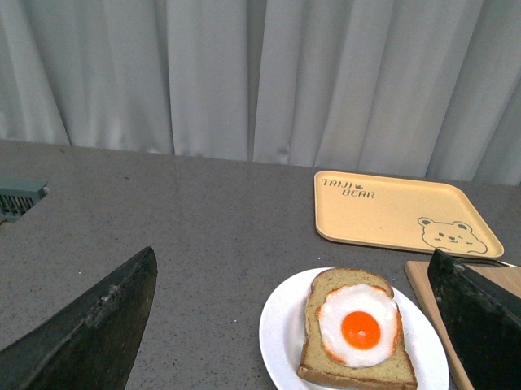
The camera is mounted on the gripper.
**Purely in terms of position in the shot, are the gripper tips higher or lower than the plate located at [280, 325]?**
higher

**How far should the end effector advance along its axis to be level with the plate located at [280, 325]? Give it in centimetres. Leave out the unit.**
16.7

